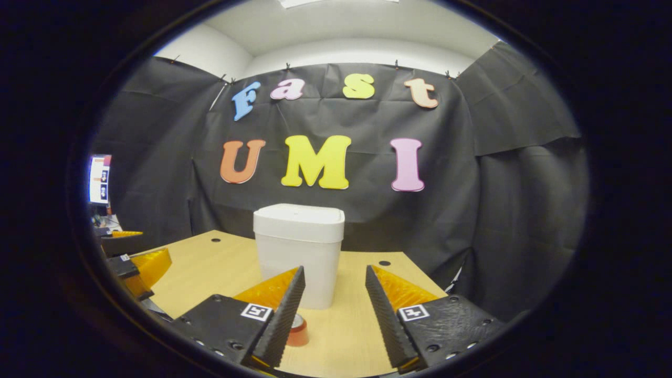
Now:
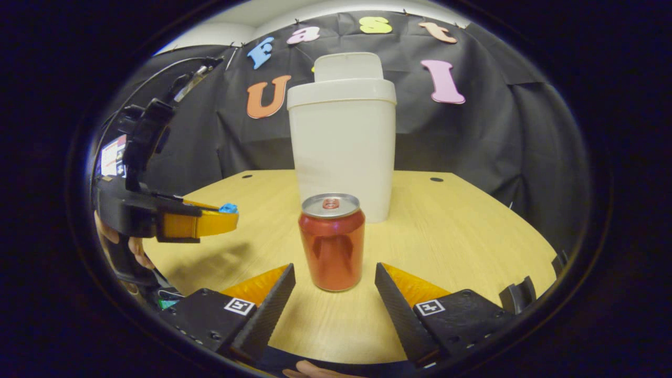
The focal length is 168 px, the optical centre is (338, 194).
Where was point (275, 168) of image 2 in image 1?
[242, 236]
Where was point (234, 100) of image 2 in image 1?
[210, 152]
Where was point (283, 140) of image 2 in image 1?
[249, 211]
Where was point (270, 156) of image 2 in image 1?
[238, 223]
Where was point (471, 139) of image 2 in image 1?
[424, 222]
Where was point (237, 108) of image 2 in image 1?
[212, 163]
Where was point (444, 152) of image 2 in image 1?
[396, 235]
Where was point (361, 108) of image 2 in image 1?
[312, 249]
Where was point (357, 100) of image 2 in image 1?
[309, 242]
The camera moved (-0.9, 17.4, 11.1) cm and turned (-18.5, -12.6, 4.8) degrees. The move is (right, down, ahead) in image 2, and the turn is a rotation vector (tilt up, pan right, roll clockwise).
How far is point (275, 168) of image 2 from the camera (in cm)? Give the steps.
Same point in image 1: (242, 236)
Lens distortion: too large to triangulate
Depth ≈ 87.5 cm
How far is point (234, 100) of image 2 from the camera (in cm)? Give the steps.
Same point in image 1: (210, 152)
Lens distortion: too large to triangulate
Depth ≈ 76.0 cm
